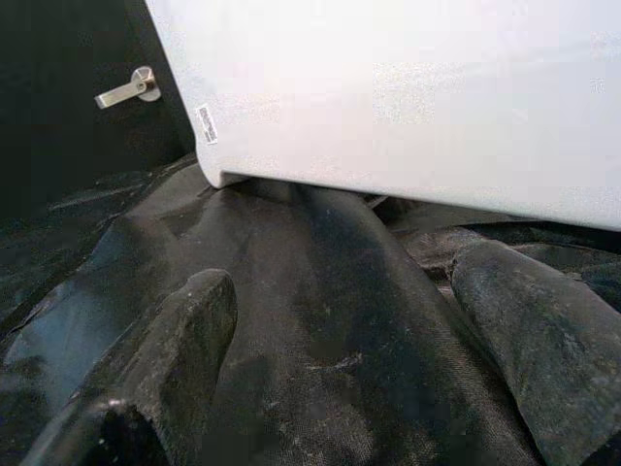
**How far does the point at <341, 382> lie from the point of view of this shot?**
131 mm

**Depth of the metal door handle located at <126, 88> from the viewer?**
710 mm

**Let me know the depth of the point at <385, 292>.**
145 mm

**Could you estimate how much farther the point at <25, 266> is from the camera than the point at <378, 313>?**
212 mm

**Tell me the distance from the viewpoint to the point at <409, 383>.**
109 mm

**Tell which is farther away: the point at <408, 309> or the point at <338, 285>.**
the point at <338, 285>

**In the actual world, the point at <385, 292> is how far from the metal door handle located at <126, 88>?**
737 mm

